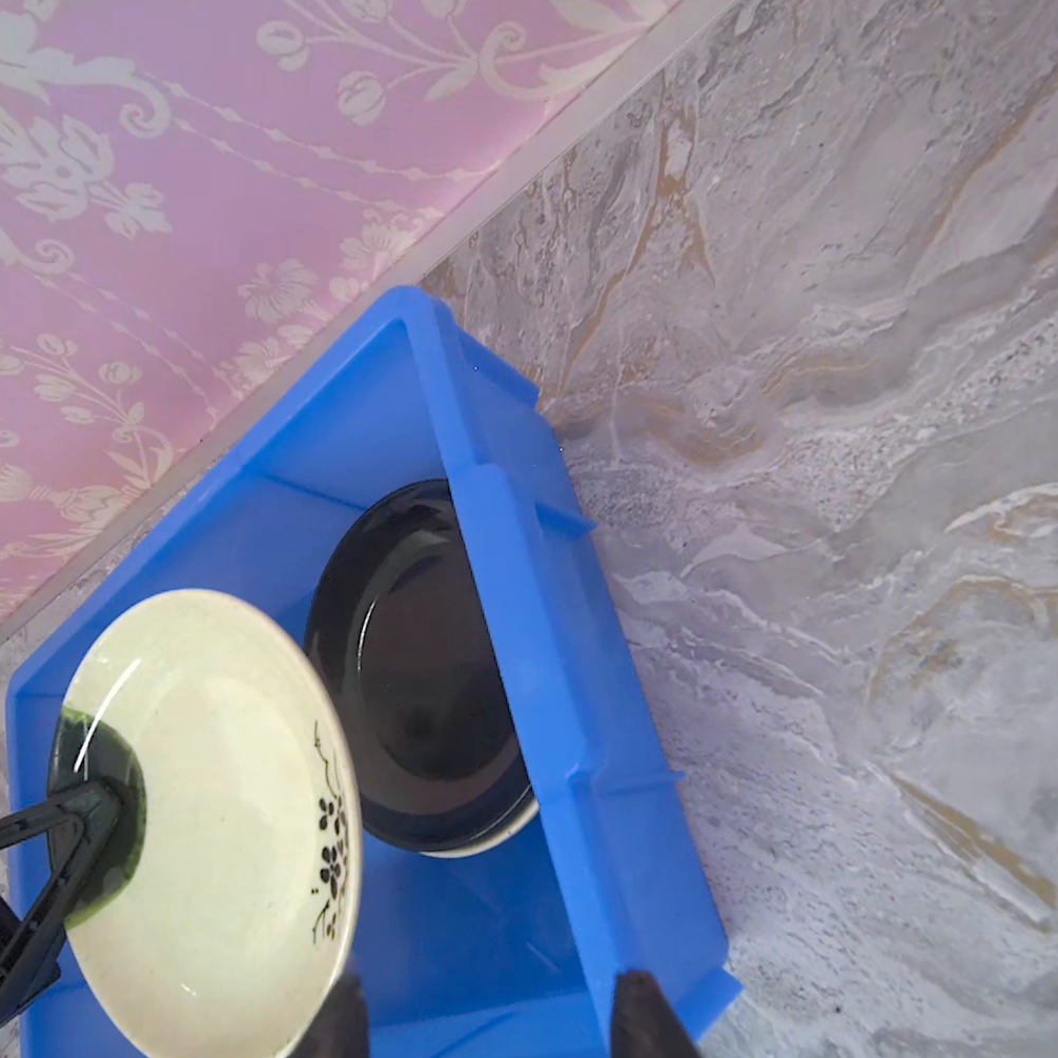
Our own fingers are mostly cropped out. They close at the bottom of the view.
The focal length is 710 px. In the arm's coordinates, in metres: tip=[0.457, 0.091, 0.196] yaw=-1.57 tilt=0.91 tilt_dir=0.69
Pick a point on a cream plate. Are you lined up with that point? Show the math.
Cream plate: pixel (224, 836)
Going straight down, the gripper lands at: (825, 859)
Gap right in the image ≈ -0.174 m
Gap up in the image ≈ 0.004 m
Image right, in the arm's axes = (cos(yaw), sin(yaw)) = (cos(-1.57), sin(-1.57)) = (0.001, -1.000)
Image up, in the arm's axes = (-sin(yaw), cos(yaw)) = (1.000, 0.001)
Move = gap right · image right + gap up · image up = -0.174 · (0.001, -1.000) + 0.004 · (1.000, 0.001) = (0.004, 0.174) m
Target = tip + move = (0.457, 0.091) + (0.004, 0.174) = (0.461, 0.265) m
Length of the move = √(0.004² + 0.174²) = 0.174 m
Lined up (within 0.02 m)? 0.174 ≥ 0.02, so no
